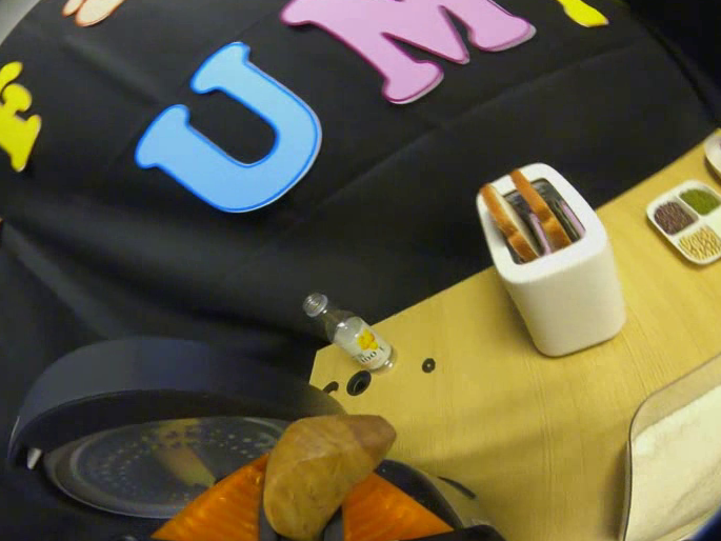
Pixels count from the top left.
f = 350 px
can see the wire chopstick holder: no
measured depth of the lid located at (157, 414): 107 mm
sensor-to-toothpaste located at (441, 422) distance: not in this picture
small bottle pixel: (357, 337)
